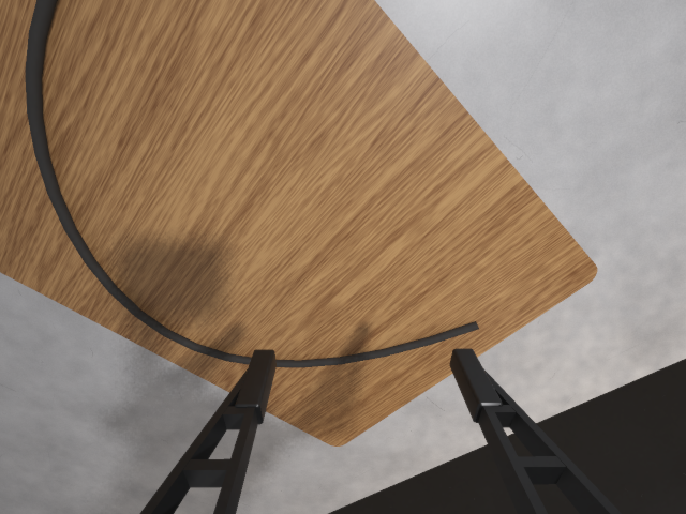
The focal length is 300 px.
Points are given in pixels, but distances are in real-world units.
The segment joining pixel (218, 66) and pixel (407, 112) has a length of 10 cm.
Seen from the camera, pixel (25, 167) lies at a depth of 17 cm.
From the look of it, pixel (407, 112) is 16 cm from the camera.
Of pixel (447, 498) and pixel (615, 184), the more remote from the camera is pixel (447, 498).
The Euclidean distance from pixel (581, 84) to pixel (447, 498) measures 54 cm.
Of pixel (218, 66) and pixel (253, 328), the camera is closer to pixel (218, 66).
